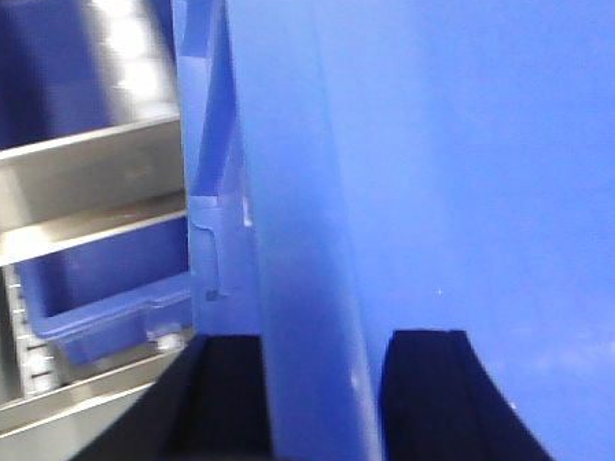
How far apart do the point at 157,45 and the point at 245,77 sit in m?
0.301

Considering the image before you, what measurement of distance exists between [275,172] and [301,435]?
3.8cm

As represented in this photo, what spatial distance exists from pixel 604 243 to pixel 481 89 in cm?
8.9

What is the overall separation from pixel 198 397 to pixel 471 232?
0.214 m

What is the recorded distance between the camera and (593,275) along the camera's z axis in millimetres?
291

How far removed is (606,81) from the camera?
32.7 centimetres

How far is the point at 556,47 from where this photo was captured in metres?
0.329

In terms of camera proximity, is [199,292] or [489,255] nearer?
[199,292]

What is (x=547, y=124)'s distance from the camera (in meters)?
0.315

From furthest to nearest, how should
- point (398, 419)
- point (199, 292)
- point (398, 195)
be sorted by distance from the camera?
point (398, 195), point (199, 292), point (398, 419)

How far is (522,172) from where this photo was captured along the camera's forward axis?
1.000ft

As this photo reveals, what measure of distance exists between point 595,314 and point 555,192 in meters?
0.056

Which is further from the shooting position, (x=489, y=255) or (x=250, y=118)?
(x=489, y=255)

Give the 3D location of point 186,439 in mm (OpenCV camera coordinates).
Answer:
(-15, 25, 85)

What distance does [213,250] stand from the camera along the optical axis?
20.9 cm

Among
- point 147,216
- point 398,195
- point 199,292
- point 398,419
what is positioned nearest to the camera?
point 398,419

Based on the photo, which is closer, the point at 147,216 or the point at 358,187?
the point at 358,187

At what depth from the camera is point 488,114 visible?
31.1 centimetres

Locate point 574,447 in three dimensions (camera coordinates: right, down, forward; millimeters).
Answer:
(112, 90, 289)

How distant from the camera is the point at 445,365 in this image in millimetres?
96

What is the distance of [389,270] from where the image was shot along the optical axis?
0.283 metres

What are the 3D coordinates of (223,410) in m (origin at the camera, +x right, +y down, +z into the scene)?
(-0.011, 0.024, 0.092)

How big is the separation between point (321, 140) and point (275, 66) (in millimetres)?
15
